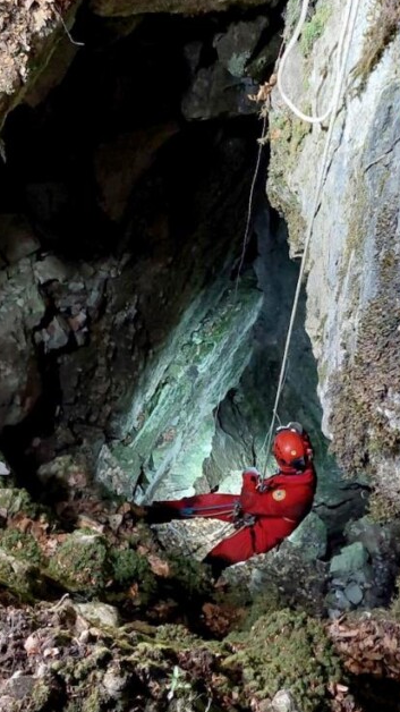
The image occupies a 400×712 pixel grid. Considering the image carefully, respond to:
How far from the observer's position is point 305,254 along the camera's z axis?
3.57 metres

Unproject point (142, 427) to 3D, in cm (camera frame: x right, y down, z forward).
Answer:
(-72, 88, 799)

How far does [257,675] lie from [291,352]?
4872 millimetres

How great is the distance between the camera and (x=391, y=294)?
8.59ft

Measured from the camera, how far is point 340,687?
2.73m

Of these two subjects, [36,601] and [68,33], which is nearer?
[36,601]

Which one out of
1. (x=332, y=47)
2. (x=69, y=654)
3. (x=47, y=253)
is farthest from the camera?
(x=47, y=253)

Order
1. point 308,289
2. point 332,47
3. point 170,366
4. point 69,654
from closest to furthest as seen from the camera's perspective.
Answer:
1. point 69,654
2. point 332,47
3. point 308,289
4. point 170,366

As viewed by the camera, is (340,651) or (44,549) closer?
(340,651)

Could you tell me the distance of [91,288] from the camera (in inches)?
276

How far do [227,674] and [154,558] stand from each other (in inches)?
88.0

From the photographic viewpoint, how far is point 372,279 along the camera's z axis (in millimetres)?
2758

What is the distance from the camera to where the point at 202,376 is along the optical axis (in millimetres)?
8355

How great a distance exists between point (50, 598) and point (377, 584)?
4.24m

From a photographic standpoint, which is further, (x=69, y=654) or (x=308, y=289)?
(x=308, y=289)

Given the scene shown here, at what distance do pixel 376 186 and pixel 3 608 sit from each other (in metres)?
2.41

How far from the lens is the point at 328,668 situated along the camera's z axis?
2.80m

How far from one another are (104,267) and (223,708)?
5.20 metres

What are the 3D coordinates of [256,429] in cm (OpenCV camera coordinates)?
(73, 93, 831)

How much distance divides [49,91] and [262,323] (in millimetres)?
4073

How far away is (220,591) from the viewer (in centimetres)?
528

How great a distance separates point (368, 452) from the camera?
10.2 feet

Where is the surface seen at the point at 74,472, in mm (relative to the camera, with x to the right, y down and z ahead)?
(-1253, 1150, 6438)
